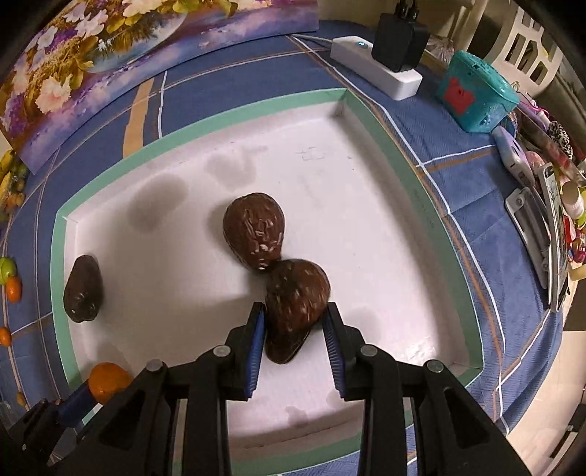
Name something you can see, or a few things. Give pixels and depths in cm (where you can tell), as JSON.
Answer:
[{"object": "dark brown avocado", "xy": [295, 311], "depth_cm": 10.5}, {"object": "flower painting", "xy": [110, 48]}, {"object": "power strip", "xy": [377, 68], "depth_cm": 17.2}, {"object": "tray", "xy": [59, 264]}, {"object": "teal box", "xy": [476, 95]}]

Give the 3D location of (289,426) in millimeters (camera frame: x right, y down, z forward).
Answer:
(-1, 113, 112)

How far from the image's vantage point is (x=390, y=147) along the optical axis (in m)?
0.14

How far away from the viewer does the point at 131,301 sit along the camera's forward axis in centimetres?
13.4

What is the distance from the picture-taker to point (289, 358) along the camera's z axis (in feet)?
0.36

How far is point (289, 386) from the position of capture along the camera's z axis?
12.0cm

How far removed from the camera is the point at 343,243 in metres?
0.14

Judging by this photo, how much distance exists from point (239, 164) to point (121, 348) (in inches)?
6.79

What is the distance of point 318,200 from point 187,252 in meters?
0.10

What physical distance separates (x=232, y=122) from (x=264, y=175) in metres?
0.05

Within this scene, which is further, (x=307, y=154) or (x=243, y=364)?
(x=307, y=154)

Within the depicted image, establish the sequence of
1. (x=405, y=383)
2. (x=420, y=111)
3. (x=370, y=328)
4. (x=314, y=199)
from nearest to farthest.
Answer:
(x=405, y=383) < (x=370, y=328) < (x=314, y=199) < (x=420, y=111)

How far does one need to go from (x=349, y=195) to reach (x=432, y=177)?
8.3cm

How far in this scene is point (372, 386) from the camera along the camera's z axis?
0.194 ft

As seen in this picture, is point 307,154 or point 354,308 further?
point 307,154

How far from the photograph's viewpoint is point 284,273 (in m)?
0.11

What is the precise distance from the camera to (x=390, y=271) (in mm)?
137

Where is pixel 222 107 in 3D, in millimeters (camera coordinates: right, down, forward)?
(-67, -138, 177)
